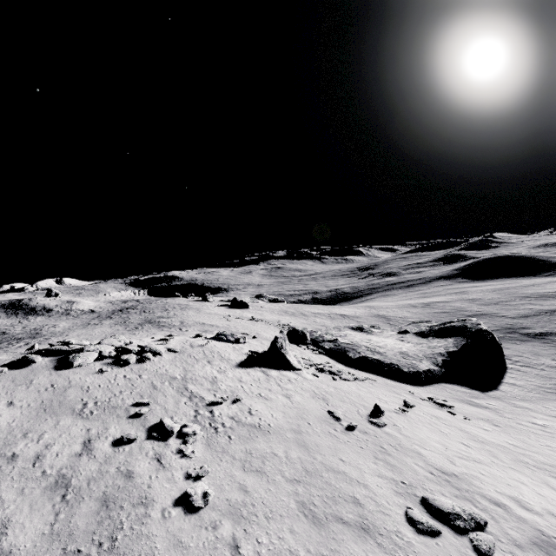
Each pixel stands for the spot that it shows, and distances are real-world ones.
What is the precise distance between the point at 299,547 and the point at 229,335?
2148 centimetres

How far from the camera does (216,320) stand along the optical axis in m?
47.6

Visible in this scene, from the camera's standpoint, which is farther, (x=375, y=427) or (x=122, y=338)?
(x=122, y=338)

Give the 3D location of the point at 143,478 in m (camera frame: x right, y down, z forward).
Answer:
(-4.90, 7.32, 10.16)

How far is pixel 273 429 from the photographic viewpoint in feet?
46.8

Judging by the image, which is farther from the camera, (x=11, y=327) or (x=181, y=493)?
(x=11, y=327)

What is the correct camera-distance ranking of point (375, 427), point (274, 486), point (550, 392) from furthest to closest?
1. point (550, 392)
2. point (375, 427)
3. point (274, 486)

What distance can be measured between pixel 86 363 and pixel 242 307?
52.9 meters

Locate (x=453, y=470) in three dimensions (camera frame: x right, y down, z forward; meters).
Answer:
(8.18, 8.99, 12.98)

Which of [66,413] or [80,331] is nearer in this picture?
[66,413]

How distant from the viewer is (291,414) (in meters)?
16.0

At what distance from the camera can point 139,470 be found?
10484 mm

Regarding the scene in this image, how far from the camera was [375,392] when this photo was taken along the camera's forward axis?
22.7 meters

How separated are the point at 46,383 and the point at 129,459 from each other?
749cm

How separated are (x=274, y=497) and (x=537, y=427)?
20.3m

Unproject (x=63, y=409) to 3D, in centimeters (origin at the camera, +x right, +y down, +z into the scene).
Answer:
(-1010, 621, 1311)

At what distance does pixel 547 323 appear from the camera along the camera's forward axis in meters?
49.3

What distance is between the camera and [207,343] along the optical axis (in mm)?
25781

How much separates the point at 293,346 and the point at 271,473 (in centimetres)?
2428

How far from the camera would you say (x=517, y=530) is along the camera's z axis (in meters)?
10.0

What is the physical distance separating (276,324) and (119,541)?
44540mm

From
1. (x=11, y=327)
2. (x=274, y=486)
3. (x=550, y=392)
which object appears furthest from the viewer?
(x=11, y=327)

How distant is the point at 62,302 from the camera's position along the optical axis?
75812mm
